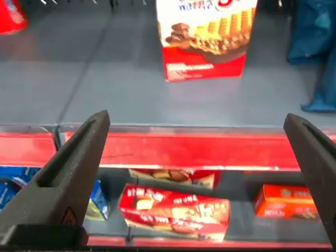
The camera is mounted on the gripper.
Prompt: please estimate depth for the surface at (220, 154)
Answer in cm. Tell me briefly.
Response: About 24.1 cm.

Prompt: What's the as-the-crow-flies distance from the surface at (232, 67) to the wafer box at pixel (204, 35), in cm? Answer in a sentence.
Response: The distance is about 5.9 cm.

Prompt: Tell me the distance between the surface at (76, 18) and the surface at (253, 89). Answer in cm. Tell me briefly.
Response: Straight line: 35.4 cm.

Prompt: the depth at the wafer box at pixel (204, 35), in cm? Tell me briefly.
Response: Depth: 24.8 cm.

